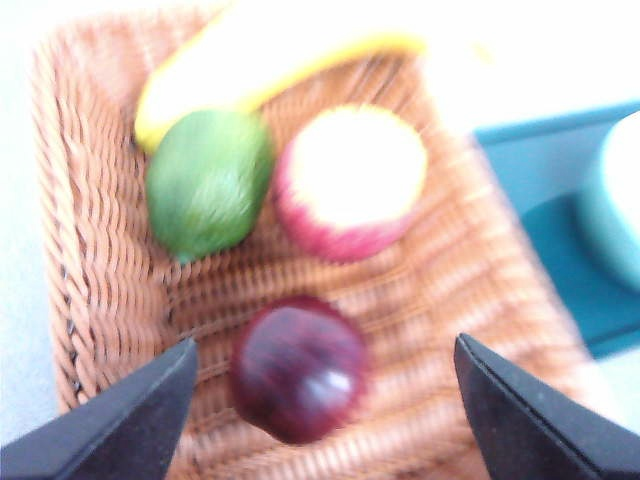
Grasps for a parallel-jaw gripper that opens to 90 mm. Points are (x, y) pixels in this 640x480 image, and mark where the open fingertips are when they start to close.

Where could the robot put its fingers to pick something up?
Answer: [[215, 333], [375, 422]]

